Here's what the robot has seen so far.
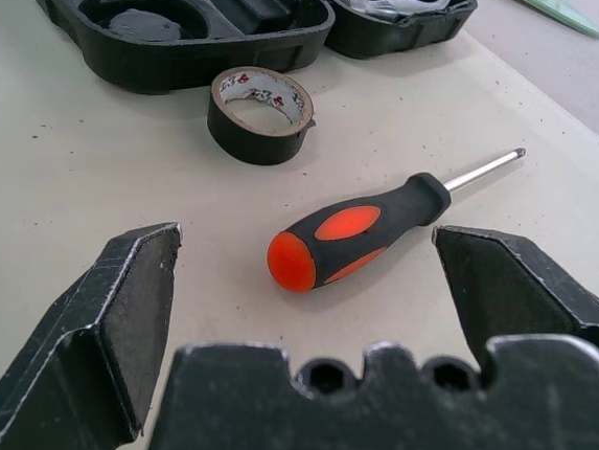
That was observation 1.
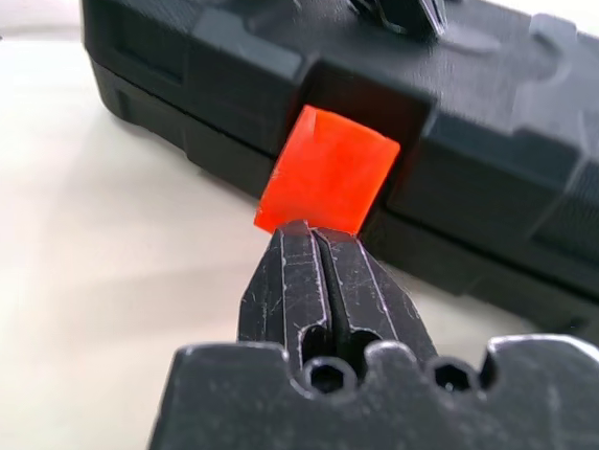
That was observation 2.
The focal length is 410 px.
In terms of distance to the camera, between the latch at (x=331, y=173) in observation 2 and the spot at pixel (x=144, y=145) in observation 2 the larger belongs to the spot at pixel (x=144, y=145) in observation 2.
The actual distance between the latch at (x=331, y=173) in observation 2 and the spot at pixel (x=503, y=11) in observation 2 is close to 5 inches.
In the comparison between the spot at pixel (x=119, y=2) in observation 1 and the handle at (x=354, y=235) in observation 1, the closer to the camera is the handle at (x=354, y=235) in observation 1.
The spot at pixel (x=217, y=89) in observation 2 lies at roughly 5 inches from the camera.
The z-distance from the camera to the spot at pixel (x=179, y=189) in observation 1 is 7 inches.
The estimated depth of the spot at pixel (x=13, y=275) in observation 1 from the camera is 5 inches.
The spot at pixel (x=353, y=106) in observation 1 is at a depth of 10 inches.
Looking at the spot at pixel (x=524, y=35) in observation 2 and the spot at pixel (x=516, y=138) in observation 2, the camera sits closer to the spot at pixel (x=516, y=138) in observation 2.
